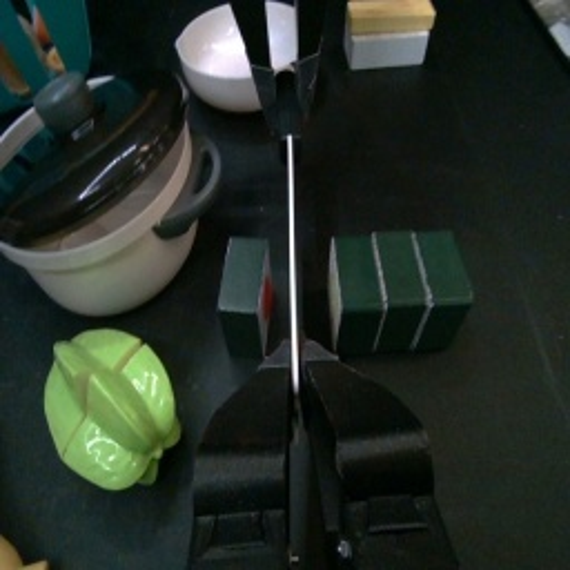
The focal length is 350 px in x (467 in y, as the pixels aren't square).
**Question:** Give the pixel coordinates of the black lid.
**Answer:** (99,190)

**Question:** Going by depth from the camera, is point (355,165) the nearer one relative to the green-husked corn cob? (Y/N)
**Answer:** I don't see a green-husked corn cob.

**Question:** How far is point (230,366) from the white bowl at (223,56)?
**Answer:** The distance is about 274 mm.

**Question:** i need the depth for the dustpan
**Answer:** I don't see any dustpan in this image.

